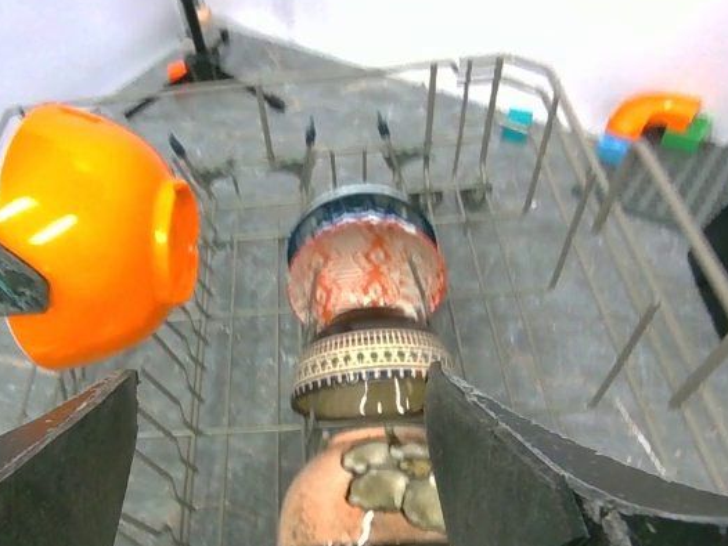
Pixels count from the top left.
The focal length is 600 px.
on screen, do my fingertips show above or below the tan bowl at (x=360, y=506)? above
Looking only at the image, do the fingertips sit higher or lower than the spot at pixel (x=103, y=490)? higher
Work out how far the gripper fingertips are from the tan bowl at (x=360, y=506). 16.6 cm
